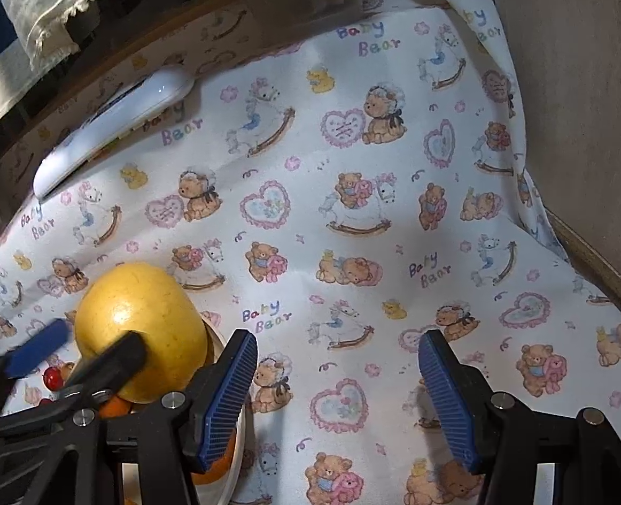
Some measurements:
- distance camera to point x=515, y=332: 16.2 centimeters
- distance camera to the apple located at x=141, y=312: 15.5 centimeters
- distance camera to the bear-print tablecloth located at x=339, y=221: 21.9 centimeters
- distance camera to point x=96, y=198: 18.4 centimeters
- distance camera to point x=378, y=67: 17.8 centimeters
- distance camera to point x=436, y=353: 9.7 centimeters
